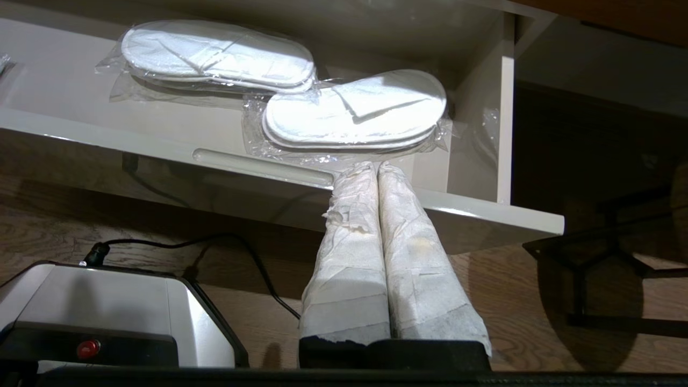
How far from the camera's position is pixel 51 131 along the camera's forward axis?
0.928 ft

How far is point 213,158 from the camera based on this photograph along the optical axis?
0.295m

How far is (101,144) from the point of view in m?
0.285

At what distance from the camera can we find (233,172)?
0.296m

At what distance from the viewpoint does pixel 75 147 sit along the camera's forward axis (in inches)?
11.69

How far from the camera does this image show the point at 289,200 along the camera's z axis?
35.9 cm

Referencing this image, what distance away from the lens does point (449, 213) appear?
12.45 inches
